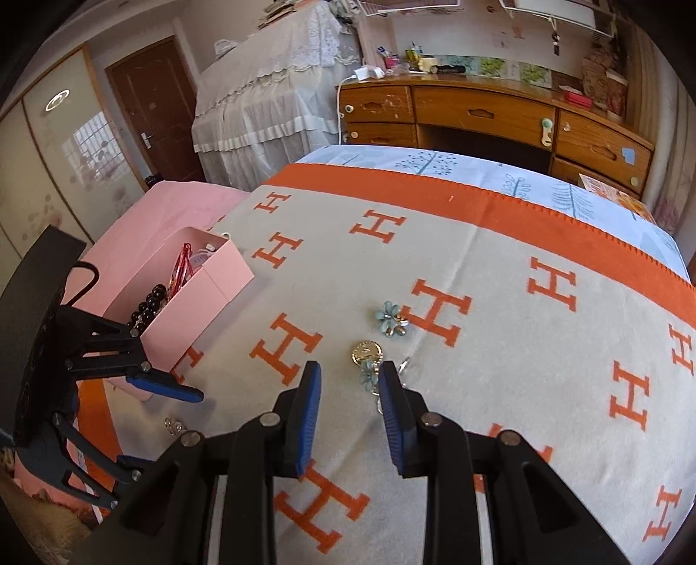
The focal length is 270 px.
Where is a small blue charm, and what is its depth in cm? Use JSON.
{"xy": [392, 322], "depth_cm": 17.2}
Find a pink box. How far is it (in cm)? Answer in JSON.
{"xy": [223, 275], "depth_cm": 22.1}
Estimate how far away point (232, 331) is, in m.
0.21
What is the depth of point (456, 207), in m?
0.25
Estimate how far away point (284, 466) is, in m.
0.07
